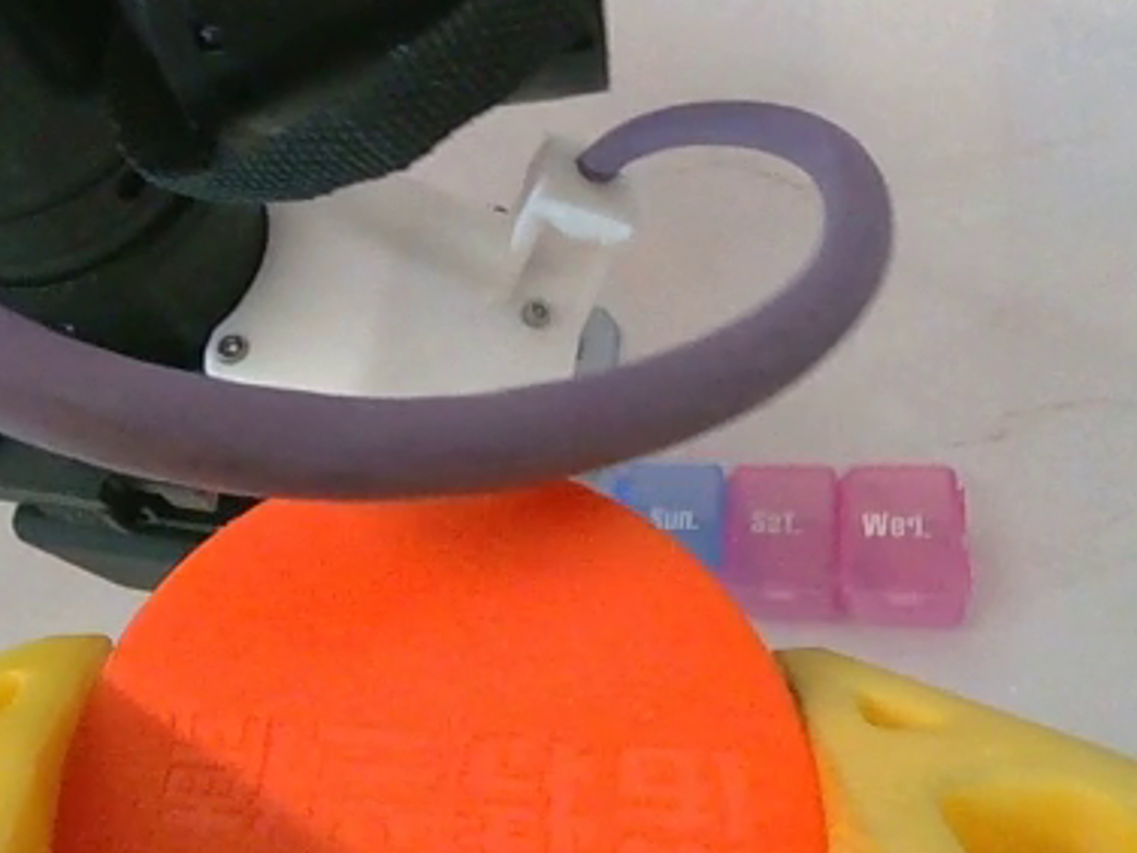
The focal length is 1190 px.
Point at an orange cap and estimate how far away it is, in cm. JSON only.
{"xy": [452, 754], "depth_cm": 7.5}
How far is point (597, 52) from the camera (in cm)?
15.2
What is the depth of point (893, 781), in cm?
7.1
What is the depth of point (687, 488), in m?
0.317
